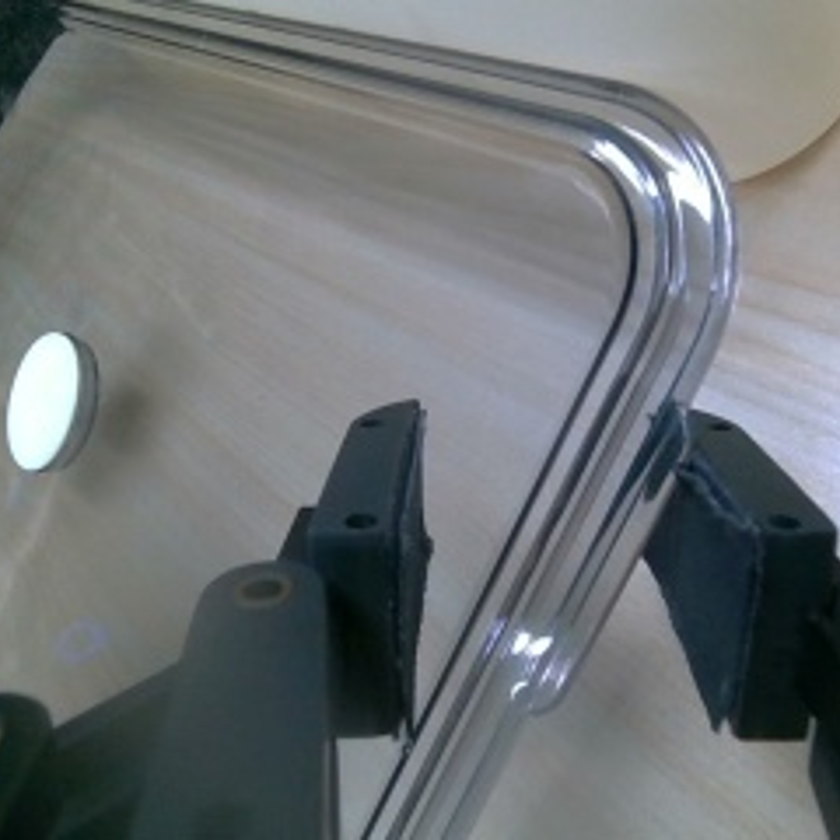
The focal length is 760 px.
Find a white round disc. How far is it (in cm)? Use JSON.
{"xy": [54, 393], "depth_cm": 19.3}
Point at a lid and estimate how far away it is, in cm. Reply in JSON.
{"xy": [278, 225], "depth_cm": 19.8}
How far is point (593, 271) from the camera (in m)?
0.131
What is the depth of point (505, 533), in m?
0.116
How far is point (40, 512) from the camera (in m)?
0.214
